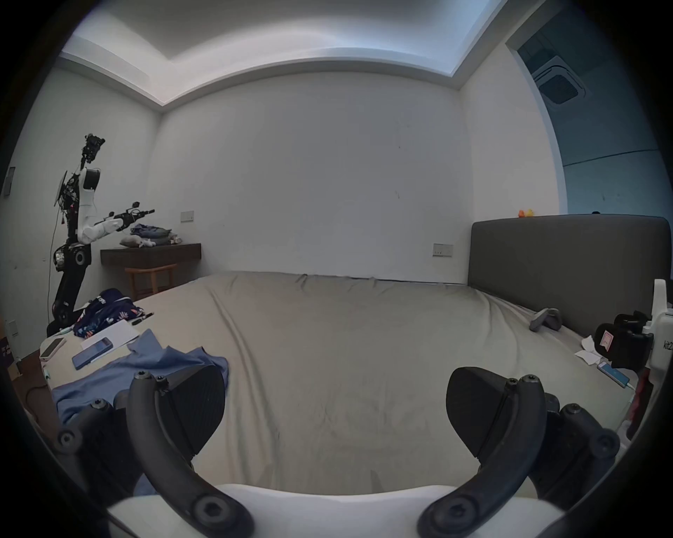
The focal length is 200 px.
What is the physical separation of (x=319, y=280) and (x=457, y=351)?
3.257ft

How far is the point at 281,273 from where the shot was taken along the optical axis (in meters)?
1.45

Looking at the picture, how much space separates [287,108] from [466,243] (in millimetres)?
1845

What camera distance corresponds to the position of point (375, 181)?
4.445ft

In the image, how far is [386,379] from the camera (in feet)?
1.27

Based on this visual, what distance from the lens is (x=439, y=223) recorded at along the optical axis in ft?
4.52

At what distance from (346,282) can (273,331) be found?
2.534 feet

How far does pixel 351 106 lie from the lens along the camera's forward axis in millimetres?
1257

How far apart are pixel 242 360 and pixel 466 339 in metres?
0.66

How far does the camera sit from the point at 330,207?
139.8 cm

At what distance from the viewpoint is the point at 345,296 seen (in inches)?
39.33

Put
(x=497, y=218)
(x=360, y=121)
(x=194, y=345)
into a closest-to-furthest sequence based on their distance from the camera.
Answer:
1. (x=194, y=345)
2. (x=497, y=218)
3. (x=360, y=121)

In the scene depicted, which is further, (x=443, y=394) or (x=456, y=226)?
(x=456, y=226)

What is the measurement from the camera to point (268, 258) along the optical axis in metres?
1.47

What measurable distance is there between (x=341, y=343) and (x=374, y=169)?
1274 millimetres

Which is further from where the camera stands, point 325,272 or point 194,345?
point 325,272

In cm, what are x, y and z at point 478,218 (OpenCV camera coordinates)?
(112.4, -41.1, 129.7)

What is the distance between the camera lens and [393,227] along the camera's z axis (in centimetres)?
140.1

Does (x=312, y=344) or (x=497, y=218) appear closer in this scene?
(x=312, y=344)

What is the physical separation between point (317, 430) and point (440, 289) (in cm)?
120.3

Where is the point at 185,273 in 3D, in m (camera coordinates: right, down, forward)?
(-1.412, 0.034, 1.524)

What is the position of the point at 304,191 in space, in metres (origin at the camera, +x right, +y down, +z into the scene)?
(-0.236, -0.583, 1.385)

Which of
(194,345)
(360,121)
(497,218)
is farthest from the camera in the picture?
(360,121)
